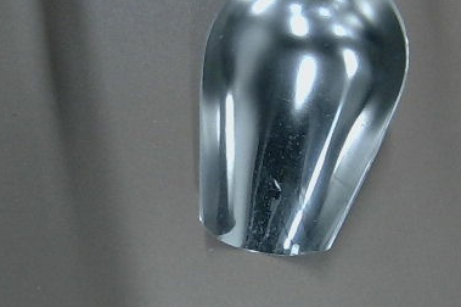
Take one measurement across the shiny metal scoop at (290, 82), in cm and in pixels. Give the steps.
Actual size ~ 9.6 cm
Endpoints: (204, 75), (400, 93)
Size in pixels = sqrt((400 - 204)**2 + (93 - 75)**2) = 197 px
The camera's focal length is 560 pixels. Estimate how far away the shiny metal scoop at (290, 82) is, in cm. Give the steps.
Distance = focal length * actual size / size in pixels = 560 * 9.6 / 197 = 27.3 cm
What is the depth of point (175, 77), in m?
0.306
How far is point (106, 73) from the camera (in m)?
0.305
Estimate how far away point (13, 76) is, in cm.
30.7
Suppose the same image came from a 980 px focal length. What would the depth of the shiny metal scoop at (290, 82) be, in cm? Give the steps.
Distance = focal length * actual size / size in pixels = 980 * 9.6 / 197 = 47.8 cm
